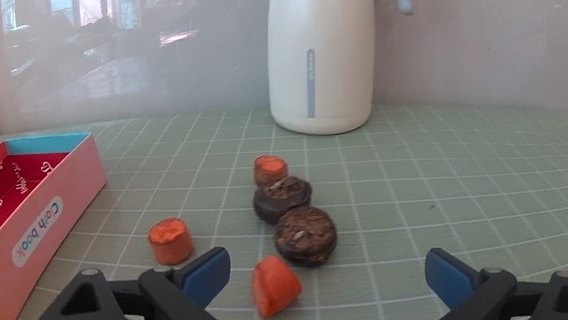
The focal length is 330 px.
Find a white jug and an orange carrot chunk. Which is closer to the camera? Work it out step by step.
White jug: pixel (320, 16), depth ~ 31.5 cm
Orange carrot chunk: pixel (276, 285), depth ~ 16.6 cm
Depths: 16.6 < 31.5
Closer: orange carrot chunk
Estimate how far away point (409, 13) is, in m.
0.33
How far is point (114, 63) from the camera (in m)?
0.43
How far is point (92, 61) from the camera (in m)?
0.42
